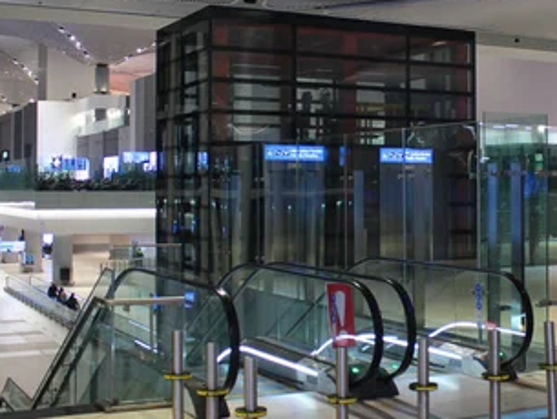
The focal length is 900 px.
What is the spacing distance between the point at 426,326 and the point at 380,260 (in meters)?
0.77

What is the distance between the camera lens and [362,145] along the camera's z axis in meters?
10.7

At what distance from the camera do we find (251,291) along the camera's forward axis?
8.91 m

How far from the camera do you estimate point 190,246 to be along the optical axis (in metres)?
13.6

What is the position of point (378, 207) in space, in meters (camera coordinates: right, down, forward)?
(1.14, -0.02, 10.19)

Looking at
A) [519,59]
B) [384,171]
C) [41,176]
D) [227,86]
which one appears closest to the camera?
[384,171]

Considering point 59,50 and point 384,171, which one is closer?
point 384,171

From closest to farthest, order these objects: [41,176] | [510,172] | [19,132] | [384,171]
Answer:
[510,172], [384,171], [41,176], [19,132]

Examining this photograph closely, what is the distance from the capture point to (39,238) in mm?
38482

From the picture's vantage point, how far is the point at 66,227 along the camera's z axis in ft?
84.1

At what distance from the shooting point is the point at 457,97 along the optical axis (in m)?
14.9

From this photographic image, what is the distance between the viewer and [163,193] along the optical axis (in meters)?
14.5

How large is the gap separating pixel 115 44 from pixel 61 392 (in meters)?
21.1

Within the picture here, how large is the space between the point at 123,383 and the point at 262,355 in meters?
1.71

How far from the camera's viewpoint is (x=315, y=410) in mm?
6482

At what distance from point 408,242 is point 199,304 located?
2866 millimetres

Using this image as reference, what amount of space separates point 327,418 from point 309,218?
18.7 ft

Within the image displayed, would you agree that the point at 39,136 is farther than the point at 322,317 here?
Yes

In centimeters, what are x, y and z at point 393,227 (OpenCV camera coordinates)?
(125, 20, 980)

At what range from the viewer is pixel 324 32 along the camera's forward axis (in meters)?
14.0

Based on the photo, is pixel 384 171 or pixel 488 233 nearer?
pixel 488 233

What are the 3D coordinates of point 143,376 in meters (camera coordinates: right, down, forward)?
(-0.99, 1.23, 6.92)

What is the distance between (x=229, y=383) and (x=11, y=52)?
32.2 m
